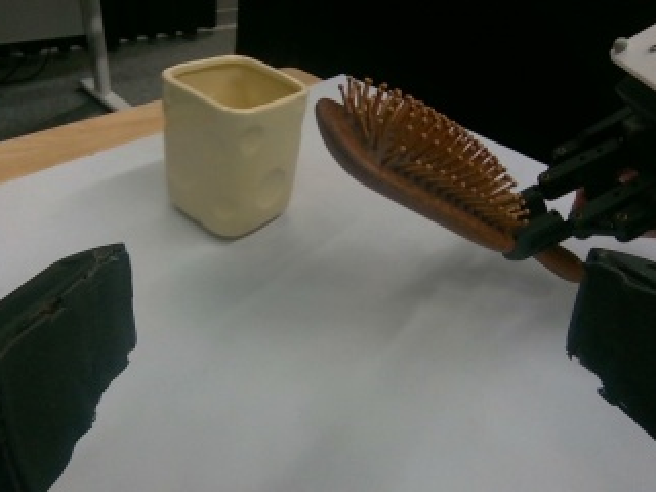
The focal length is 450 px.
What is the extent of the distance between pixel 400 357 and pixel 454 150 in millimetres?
135

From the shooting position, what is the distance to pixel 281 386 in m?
0.260

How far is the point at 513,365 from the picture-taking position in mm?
307

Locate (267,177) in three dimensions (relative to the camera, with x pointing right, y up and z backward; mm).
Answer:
(-44, 50, -324)

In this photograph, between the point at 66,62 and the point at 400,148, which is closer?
the point at 400,148

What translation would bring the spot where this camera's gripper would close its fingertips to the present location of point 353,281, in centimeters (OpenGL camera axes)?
(1.4, -1.9, -22.4)

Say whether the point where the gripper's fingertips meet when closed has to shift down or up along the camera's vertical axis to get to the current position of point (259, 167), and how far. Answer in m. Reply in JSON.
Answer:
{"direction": "up", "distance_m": 0.062}

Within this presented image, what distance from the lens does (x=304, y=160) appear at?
1.497ft

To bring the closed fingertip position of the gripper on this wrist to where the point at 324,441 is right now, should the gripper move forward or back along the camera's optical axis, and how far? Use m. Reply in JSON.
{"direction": "forward", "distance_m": 0.126}

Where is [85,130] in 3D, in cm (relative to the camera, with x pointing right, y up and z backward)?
(-25.9, 12.4, -46.2)

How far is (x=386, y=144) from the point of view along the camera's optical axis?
221mm

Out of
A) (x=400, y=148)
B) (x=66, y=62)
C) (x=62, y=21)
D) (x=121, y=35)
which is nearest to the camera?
(x=400, y=148)

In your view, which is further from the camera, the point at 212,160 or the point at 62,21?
the point at 62,21

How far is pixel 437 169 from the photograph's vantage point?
0.234m

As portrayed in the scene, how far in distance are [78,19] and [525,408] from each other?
1861mm

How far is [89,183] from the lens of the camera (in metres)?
0.364

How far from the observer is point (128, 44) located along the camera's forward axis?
2188 millimetres

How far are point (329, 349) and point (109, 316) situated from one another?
216mm

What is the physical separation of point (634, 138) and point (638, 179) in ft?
0.089

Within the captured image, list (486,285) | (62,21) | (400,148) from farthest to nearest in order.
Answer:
1. (62,21)
2. (486,285)
3. (400,148)

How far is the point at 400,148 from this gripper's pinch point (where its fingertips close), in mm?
127

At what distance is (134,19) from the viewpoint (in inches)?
83.80

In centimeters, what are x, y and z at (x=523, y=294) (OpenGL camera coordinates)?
(15.7, -3.9, -36.5)

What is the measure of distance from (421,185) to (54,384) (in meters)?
0.192

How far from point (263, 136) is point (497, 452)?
23.9 centimetres

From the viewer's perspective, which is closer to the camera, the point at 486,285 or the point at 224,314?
the point at 224,314

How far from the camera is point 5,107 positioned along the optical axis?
5.119 ft
